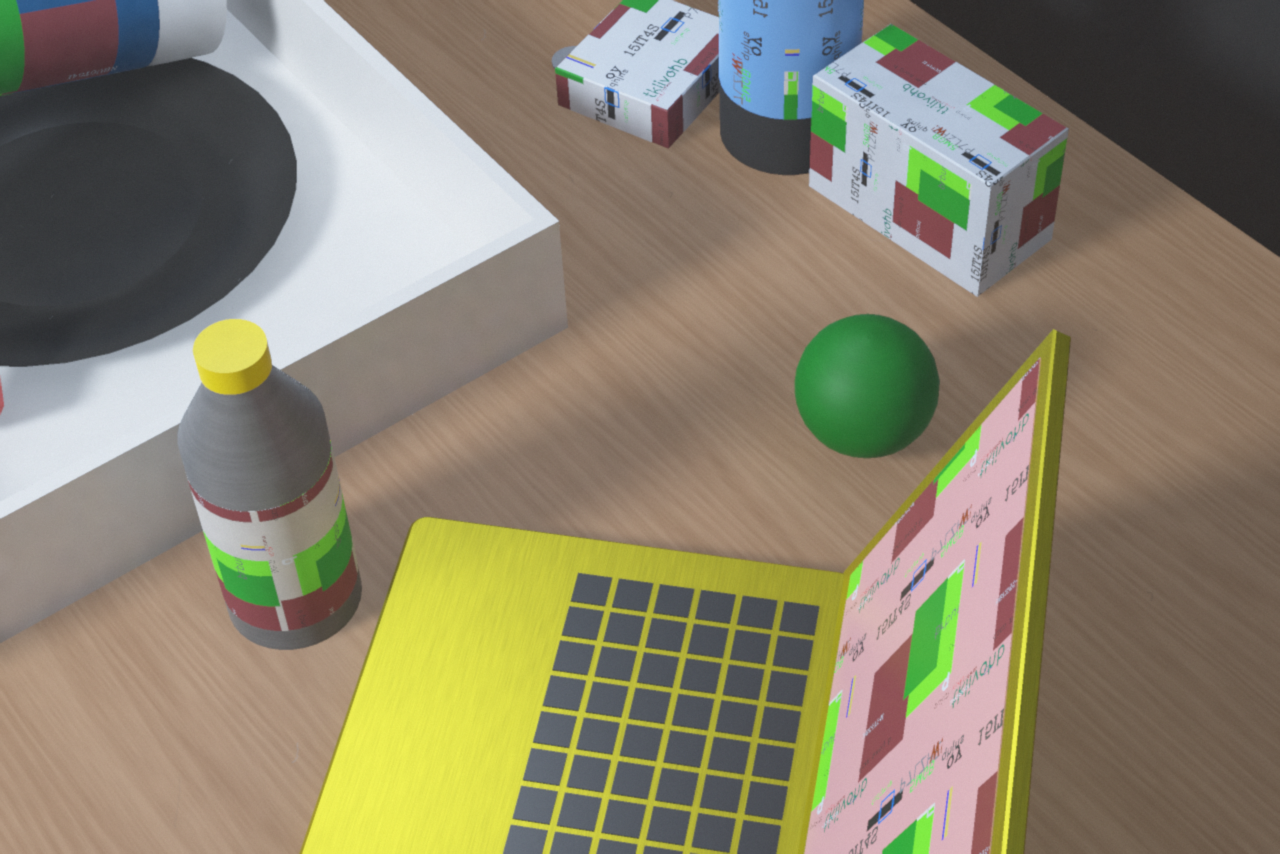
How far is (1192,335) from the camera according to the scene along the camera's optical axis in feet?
3.548

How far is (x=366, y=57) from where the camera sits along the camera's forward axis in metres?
1.130

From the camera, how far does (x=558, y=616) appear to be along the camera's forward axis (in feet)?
3.169

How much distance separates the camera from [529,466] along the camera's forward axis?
3.412ft

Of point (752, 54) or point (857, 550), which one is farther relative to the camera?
point (752, 54)

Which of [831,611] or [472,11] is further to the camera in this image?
[472,11]

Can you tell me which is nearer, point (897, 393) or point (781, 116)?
point (897, 393)

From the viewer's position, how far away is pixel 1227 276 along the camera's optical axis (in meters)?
1.108

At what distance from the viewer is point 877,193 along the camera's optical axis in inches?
44.04

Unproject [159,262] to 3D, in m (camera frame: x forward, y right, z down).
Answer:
(1.131, -0.253, -0.087)

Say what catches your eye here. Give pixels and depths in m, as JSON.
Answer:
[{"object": "ball", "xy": [867, 386], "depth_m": 0.986}]

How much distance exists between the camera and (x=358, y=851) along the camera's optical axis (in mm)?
891

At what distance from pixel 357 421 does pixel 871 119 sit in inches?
11.81

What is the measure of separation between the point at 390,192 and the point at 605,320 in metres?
0.153

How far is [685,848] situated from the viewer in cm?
88.6

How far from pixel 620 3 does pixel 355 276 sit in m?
0.237

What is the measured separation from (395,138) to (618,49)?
14.1cm

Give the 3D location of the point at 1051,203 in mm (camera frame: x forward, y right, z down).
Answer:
(1104, 212, -115)
